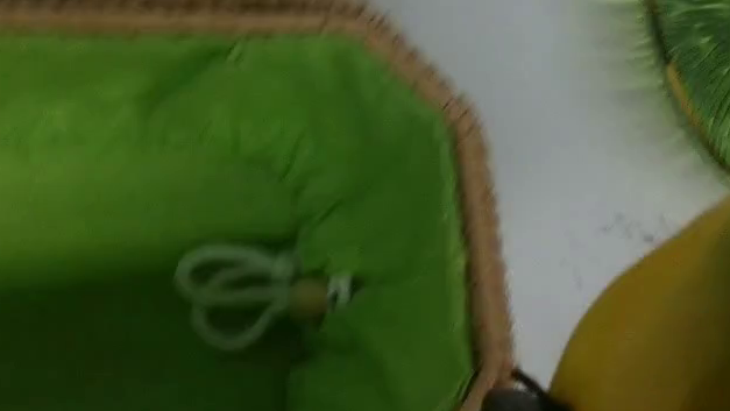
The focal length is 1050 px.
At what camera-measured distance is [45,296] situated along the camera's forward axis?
0.391 m

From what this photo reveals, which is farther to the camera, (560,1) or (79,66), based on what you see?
(560,1)

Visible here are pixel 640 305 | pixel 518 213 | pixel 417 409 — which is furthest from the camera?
pixel 518 213

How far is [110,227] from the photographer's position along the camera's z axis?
402 mm

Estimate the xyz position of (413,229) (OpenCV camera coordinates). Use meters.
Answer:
(0.016, 0.008, 0.354)

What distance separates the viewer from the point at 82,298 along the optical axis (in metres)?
0.395

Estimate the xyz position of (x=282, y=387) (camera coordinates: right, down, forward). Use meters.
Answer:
(-0.032, 0.071, 0.408)

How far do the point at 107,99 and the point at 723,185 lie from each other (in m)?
0.303

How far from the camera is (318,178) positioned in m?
0.400

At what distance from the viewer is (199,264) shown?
16.24 inches

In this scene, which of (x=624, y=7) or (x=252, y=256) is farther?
(x=624, y=7)

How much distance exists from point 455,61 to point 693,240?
0.392 metres

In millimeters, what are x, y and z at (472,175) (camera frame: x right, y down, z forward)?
(34, -10, 341)

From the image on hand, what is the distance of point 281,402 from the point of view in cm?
40.5

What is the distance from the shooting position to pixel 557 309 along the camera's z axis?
1.577 feet

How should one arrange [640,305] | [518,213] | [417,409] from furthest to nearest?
1. [518,213]
2. [417,409]
3. [640,305]

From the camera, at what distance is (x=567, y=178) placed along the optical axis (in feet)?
1.635

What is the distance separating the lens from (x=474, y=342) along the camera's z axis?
0.328 m

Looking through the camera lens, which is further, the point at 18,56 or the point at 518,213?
the point at 518,213

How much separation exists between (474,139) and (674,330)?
0.809 feet

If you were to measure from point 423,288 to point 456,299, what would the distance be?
0.020 metres

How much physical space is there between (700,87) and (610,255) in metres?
0.102

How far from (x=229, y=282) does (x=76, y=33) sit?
122mm
